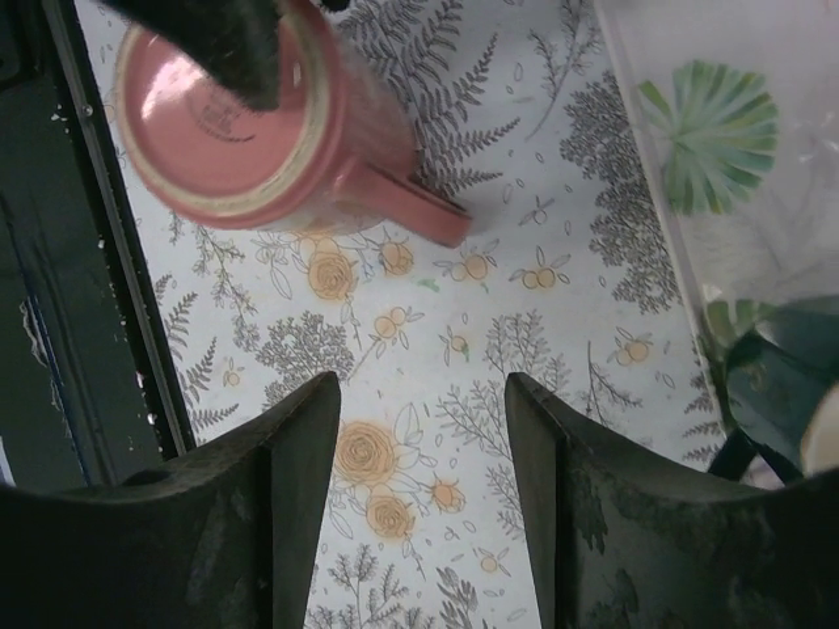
[request] Robot self-check: advance 10 centimetres in gripper direction; still short of the handle at [400, 202]?
[reply] no
[request] Are the jaws nearer the mug at [324, 163] or the leaf-print tray at [729, 81]? Use a full sentence.
[reply] In the comparison of the mug at [324, 163] and the leaf-print tray at [729, 81], the gripper's nearest is the mug.
[request] Determine the left-right offset of the handle at [400, 202] from the fingertips. Report lengths in cm. Use a full sentence.
[reply] To line the gripper up with the handle at [400, 202], it needs to move 0.7 centimetres to the left.
